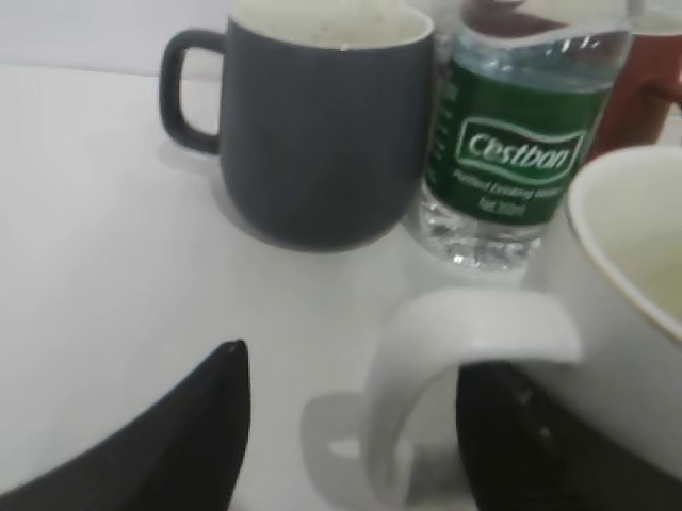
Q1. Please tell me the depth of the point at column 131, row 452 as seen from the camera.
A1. 7.4cm.

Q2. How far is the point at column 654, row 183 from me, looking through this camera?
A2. 11.8cm.

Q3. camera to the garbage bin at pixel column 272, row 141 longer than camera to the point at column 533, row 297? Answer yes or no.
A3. I don't see any garbage bin in this image.

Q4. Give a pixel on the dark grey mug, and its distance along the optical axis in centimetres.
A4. column 319, row 116, 18.1cm

